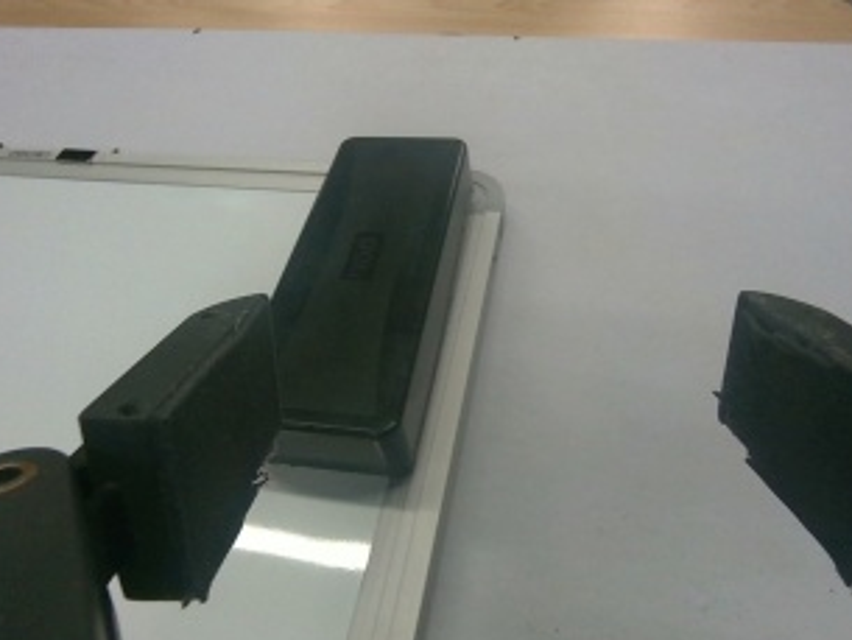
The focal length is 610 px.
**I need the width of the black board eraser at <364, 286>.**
The black board eraser at <364, 286> is roughly 2.1 inches across.

